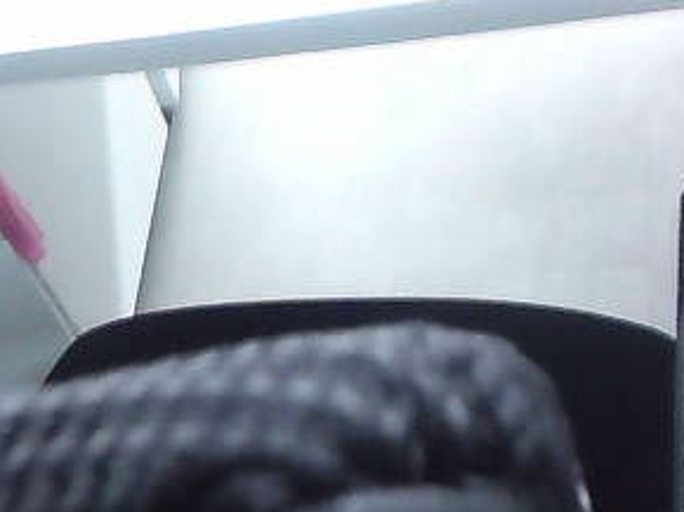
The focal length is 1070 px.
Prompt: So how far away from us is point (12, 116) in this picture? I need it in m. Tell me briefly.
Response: The distance between the lens and point (12, 116) is 1.17 meters.

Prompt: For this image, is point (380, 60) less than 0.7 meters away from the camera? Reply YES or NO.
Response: NO.

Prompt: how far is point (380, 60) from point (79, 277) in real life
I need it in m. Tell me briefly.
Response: The distance from point (79, 277) to point (380, 60) is 0.70 meters.

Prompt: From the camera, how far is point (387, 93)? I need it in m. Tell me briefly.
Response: The z-distance from the camera to point (387, 93) is 1.70 meters.

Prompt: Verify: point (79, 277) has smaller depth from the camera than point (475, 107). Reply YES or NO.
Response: YES.

